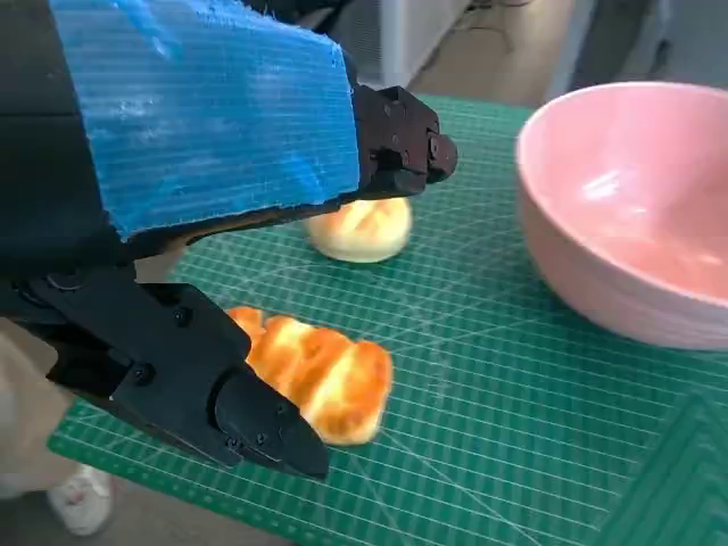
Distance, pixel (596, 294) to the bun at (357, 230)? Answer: 15.2cm
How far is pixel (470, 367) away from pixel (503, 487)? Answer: 7.0cm
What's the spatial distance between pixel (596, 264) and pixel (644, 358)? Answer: 10.8cm
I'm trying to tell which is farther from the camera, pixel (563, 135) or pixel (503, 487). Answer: pixel (563, 135)
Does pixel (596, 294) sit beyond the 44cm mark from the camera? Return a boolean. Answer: false
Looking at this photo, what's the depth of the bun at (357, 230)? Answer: 30.5cm
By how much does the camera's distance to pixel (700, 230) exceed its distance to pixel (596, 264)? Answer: 10.5cm
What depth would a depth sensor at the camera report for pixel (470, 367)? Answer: 27.6cm
